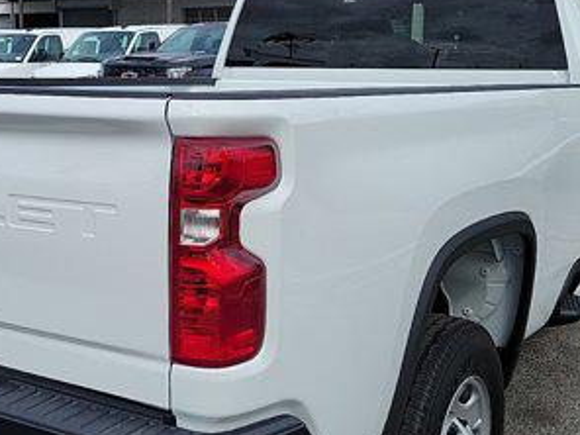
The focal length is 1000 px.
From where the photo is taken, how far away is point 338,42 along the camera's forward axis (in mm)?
4483

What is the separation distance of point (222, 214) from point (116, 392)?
1.56 feet

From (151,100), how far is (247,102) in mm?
198

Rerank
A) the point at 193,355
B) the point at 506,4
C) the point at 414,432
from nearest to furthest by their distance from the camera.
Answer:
1. the point at 193,355
2. the point at 414,432
3. the point at 506,4

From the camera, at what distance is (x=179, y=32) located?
1656cm

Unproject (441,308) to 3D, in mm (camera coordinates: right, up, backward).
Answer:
(494, -300, -3331)

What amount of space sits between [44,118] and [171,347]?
0.58 m

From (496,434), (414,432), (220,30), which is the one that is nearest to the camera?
(414,432)

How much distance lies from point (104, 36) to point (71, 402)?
710 inches

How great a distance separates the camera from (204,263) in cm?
203

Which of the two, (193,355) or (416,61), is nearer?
(193,355)

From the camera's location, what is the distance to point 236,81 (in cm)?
450

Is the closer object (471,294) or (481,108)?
(481,108)

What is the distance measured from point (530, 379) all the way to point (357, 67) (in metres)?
1.78

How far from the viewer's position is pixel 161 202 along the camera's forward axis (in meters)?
2.03

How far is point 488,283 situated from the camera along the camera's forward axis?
355 centimetres

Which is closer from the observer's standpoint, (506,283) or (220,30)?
(506,283)

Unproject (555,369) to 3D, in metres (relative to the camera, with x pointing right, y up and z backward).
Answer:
(1.32, -0.76, -5.13)

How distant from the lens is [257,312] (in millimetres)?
2072

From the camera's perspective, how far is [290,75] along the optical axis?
4504 millimetres

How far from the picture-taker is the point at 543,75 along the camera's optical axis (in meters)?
4.18

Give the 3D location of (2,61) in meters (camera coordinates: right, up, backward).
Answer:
(-5.43, 2.95, -18.55)

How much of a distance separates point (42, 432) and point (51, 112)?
0.69 metres
